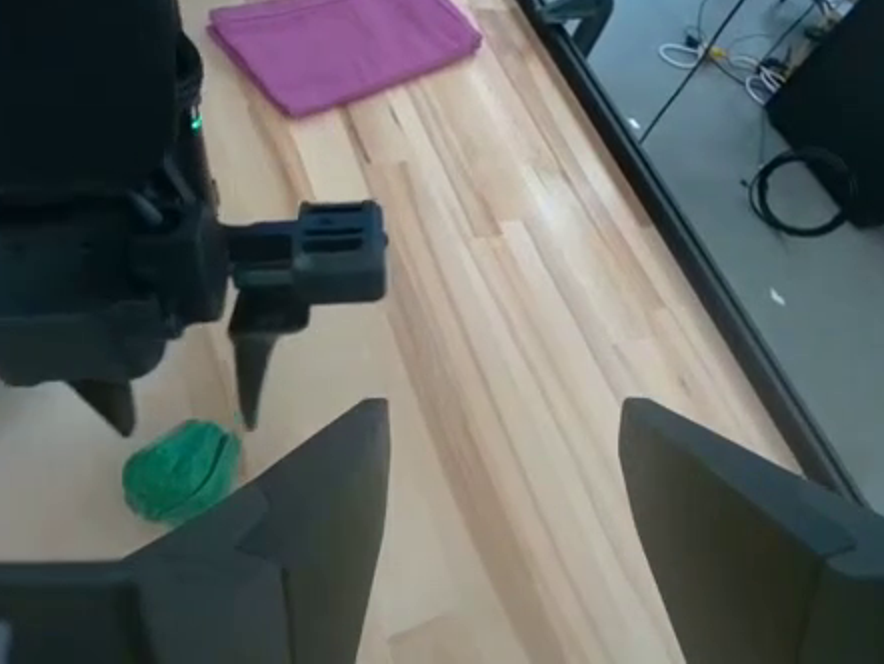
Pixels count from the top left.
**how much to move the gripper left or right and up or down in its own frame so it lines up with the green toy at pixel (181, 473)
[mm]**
143 left, 130 down

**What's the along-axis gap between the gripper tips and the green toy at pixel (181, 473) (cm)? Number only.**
16.8

